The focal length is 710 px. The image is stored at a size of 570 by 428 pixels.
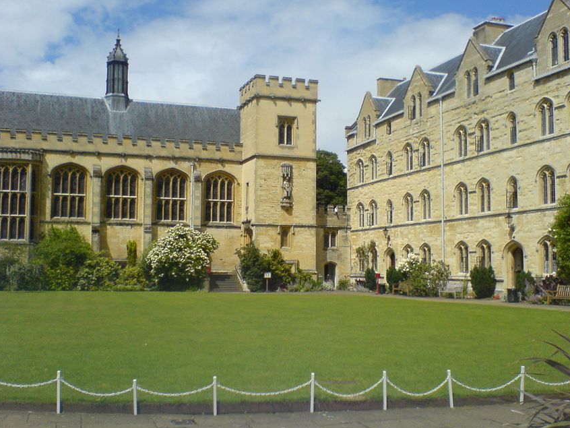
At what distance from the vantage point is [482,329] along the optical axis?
17.0 m

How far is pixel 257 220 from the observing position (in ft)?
130

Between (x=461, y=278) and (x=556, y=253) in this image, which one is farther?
(x=461, y=278)

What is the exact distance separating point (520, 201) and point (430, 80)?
10.6 metres

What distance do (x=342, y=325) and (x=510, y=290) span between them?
12.5 m

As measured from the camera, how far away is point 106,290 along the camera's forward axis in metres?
35.9

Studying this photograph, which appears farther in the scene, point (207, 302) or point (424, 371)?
point (207, 302)

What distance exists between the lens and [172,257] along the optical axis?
36.1 m

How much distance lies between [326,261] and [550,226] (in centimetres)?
1779

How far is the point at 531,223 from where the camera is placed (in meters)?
29.6

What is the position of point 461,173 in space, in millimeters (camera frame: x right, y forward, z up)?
(8546, 34483, 1961)

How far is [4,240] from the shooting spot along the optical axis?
36.6 m

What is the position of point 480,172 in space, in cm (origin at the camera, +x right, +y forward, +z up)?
(907, 3304, 194)

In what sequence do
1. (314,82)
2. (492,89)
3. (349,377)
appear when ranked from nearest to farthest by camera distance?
(349,377) < (492,89) < (314,82)

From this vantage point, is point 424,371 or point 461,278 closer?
point 424,371

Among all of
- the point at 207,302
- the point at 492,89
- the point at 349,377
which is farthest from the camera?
the point at 492,89

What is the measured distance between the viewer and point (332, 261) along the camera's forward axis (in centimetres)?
4357

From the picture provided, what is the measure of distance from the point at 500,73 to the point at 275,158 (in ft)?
45.0

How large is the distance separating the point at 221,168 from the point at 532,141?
61.3ft

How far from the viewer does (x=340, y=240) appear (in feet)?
145

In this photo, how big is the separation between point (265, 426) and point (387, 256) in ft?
110

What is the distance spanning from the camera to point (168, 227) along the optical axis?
134 ft

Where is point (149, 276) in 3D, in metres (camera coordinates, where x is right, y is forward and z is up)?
(-6.98, 36.95, -3.24)
